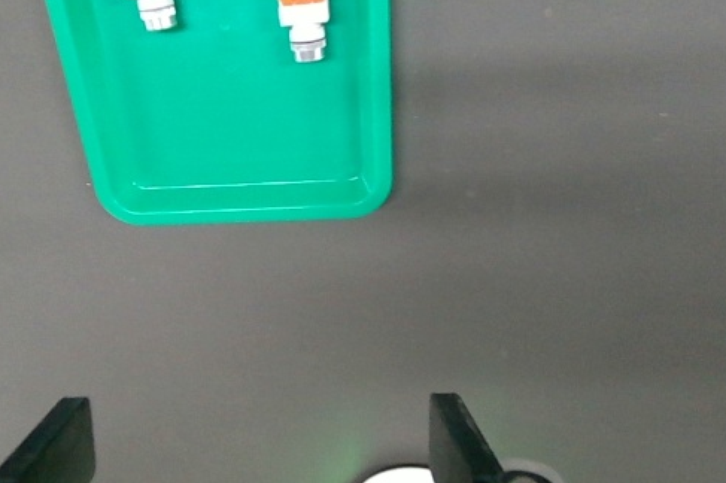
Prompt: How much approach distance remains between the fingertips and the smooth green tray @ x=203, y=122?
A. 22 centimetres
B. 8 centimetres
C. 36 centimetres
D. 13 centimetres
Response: C.

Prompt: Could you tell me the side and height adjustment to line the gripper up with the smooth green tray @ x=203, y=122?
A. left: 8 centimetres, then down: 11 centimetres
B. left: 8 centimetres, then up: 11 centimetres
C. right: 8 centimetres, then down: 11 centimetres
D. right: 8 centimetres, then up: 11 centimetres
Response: B.

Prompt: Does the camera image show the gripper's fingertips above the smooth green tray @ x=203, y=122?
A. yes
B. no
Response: B.

